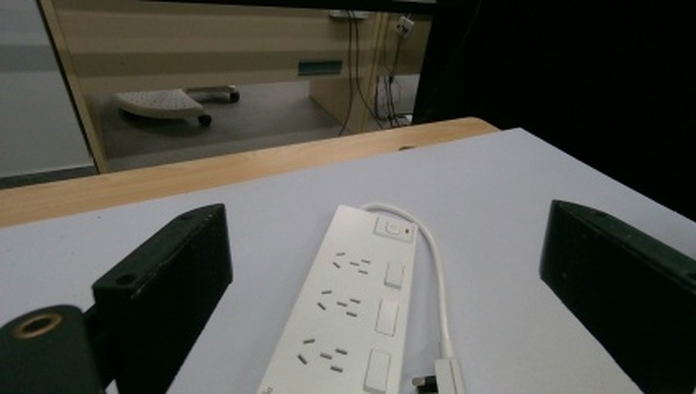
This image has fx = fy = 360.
The distance from the camera to the strip near 353,302 comes out to 275 mm.
The camera sees pixel 381,112 at a depth of 1912 mm.
The range from the camera to pixel 132,212 is 353 mm.
As far as I can tell, pixel 677,375 is 64 mm from the camera.
Between pixel 283,117 and pixel 480,281, the more distant from the lens is pixel 283,117.
The z-distance from the camera to pixel 335,89 is 1928 mm.
The estimated depth of pixel 174,128 from the camera is 1721 mm.
The estimated distance from pixel 480,281 to the strip near 353,302 is 142 mm.
